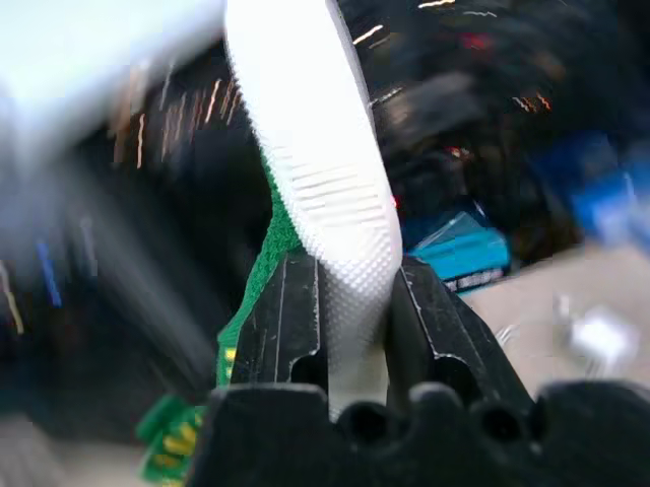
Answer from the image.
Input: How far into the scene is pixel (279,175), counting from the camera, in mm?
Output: 75 millimeters
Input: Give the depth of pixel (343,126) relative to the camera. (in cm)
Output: 7.4 centimeters
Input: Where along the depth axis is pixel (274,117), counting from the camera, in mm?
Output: 73 millimeters
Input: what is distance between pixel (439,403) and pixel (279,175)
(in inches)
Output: 1.9 inches
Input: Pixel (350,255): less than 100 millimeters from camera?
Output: yes
